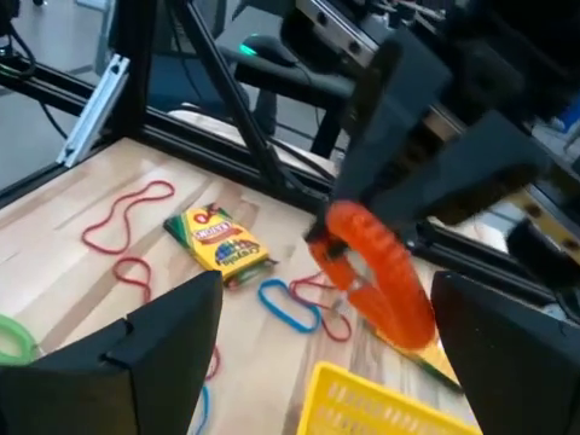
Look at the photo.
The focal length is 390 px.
Q1. How far apart are pixel x=174, y=377 and pixel x=27, y=221 in real space, point to point in m? No need to be exact. Just the number.
A1. 0.38

Q2. Estimate how far from the lens pixel x=174, y=377 is. In m, please. No need to be exact. Just the number.
A2. 0.08

Q3. Using depth, how far is pixel x=145, y=110 from pixel x=90, y=42 in m? No need to be exact. Just the number.
A3. 3.12

